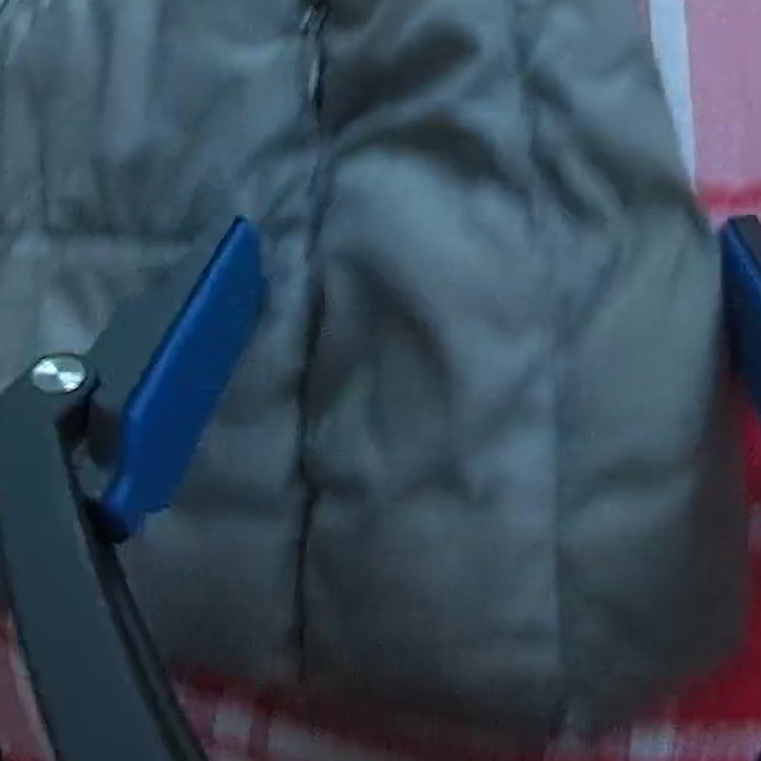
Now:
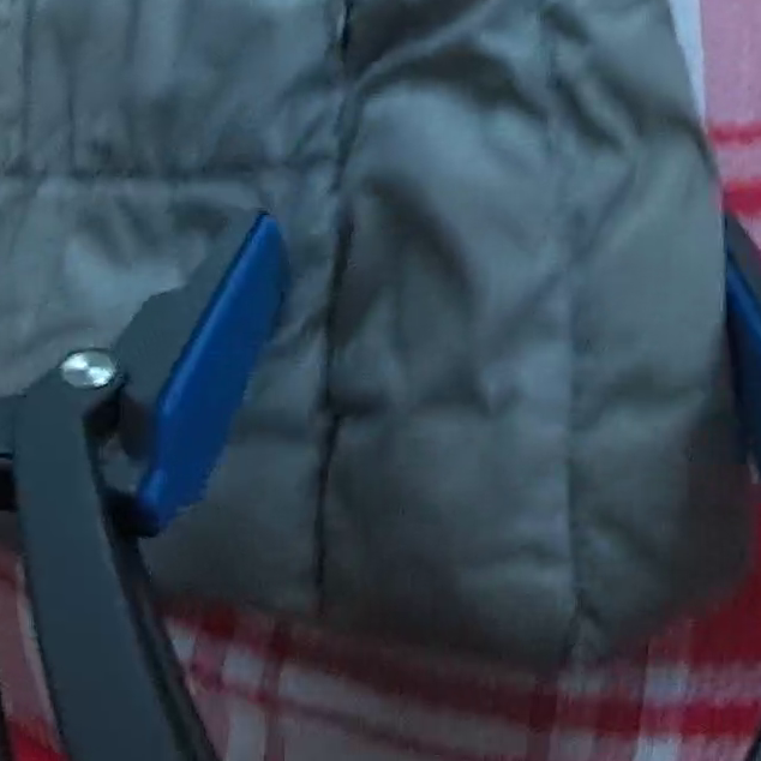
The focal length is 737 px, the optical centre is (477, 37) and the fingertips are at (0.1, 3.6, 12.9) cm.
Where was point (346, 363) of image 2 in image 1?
[321, 438]
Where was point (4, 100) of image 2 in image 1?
out of view
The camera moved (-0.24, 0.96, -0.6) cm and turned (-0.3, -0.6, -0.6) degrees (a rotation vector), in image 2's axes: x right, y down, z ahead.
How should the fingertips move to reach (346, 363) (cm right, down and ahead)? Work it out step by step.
Match in image 1: (321, 438)
Lens distortion: too large to triangulate
Depth: about 10.0 cm
Right of the camera: about -1.9 cm
Down from the camera: about 4.8 cm
Offset = (right, down, depth) - fingertips = (-1.9, 4.8, 10.0) - (0.1, 3.6, 12.9) = (-2.0, 1.2, -2.9) cm
If I closed now, would that point be between the fingertips? maybe
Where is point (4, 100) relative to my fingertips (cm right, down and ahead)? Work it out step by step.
Match in image 1: out of view, so can't triangulate
Depth: about 14.8 cm
Right of the camera: about -11.2 cm
Down from the camera: about 1.5 cm
Offset = (right, down, depth) - fingertips = (-11.2, 1.5, 14.8) - (0.1, 3.6, 12.9) = (-11.3, -2.1, 1.9) cm
If I closed now, would that point be between the fingertips? no
